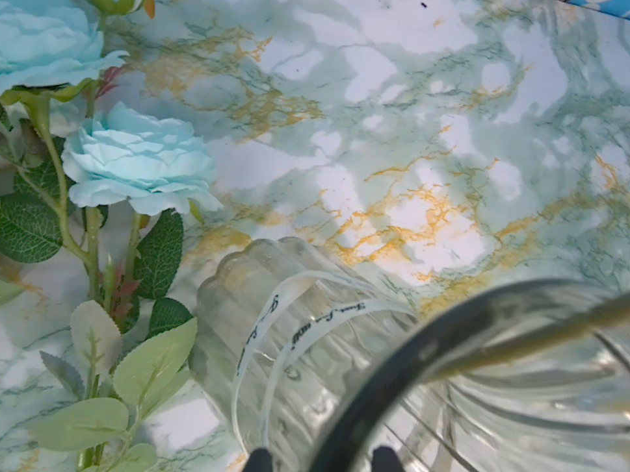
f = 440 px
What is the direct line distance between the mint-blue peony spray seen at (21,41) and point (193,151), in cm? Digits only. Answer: 7.7
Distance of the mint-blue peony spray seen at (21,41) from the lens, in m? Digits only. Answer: 0.166
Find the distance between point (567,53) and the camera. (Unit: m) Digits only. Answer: 0.374
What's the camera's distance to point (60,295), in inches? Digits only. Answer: 9.4
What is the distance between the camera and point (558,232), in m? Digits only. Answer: 0.367
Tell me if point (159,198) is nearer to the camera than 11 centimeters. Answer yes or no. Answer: No.
